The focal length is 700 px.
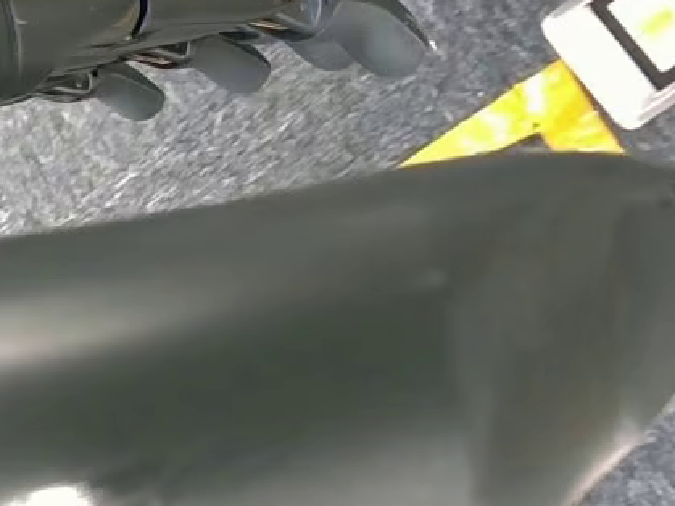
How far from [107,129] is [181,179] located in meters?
0.10

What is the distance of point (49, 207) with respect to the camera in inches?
29.53

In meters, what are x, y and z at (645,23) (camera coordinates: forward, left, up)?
(0.570, -0.231, 0.177)

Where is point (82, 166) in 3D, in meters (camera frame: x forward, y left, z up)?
(0.730, 0.281, 0.095)

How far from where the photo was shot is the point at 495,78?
60.3 centimetres

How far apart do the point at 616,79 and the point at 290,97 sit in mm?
270

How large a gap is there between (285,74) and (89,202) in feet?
0.87

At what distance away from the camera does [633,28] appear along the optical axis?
1.877ft

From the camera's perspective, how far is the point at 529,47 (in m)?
0.59

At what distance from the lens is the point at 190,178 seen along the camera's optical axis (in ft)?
2.29

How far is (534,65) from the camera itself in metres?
0.59

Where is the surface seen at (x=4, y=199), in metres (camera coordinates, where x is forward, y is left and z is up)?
(0.765, 0.392, 0.063)

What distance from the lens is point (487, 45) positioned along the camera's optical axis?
0.60m

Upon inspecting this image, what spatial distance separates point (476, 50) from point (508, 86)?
0.133 ft

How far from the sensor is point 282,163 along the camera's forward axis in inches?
26.14

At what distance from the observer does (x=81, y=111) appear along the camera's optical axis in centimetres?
72.4
